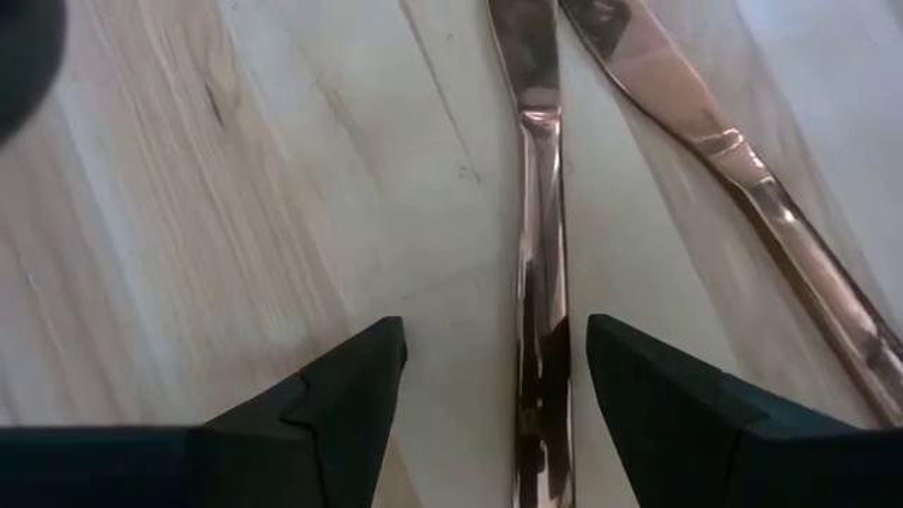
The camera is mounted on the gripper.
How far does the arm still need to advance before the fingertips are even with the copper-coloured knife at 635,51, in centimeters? 2.6
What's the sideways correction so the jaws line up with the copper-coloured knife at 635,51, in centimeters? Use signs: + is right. 3.4
